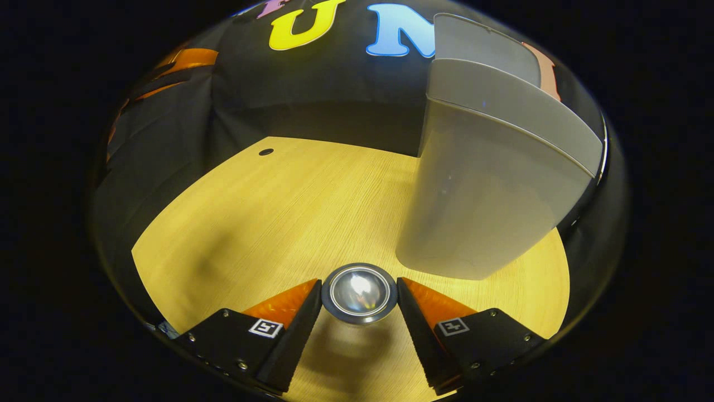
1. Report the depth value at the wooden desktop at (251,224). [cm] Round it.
Approximately 32cm.
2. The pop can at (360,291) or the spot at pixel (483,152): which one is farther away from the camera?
The pop can at (360,291).
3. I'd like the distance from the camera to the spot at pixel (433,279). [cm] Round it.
Approximately 24cm.
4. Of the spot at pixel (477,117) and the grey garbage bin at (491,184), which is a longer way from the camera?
The grey garbage bin at (491,184).
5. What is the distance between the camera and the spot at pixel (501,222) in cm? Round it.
Approximately 13cm.
